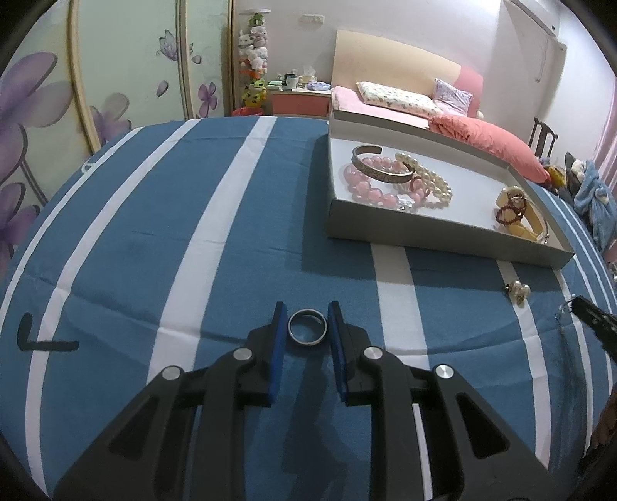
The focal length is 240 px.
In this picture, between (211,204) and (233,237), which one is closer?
(233,237)

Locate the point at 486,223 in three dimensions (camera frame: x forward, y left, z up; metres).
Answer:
(0.205, -0.196, 0.031)

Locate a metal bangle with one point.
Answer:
(380, 168)

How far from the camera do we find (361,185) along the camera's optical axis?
0.199 metres

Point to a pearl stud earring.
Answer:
(519, 289)

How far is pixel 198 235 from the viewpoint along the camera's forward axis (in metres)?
0.162

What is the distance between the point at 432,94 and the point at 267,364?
2.385m

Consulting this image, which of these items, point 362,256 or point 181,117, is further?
point 181,117

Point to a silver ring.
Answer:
(307,332)

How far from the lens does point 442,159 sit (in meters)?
0.286

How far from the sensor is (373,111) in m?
1.308

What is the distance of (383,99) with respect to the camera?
1.377 m

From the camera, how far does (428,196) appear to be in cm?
21.8

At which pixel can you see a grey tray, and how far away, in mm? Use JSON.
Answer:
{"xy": [444, 235], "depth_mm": 154}

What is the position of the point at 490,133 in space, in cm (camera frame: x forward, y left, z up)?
(86.2, -97.1, 62.7)

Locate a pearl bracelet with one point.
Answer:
[430,179]

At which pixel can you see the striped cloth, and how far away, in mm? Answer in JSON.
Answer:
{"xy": [154, 231], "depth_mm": 161}

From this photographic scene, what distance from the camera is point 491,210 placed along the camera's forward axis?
0.223m

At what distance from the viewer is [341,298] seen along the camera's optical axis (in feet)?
0.456

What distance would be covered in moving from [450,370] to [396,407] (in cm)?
2.6

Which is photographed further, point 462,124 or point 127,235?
point 462,124

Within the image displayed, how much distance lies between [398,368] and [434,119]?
1.626m

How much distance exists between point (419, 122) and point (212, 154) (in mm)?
1582
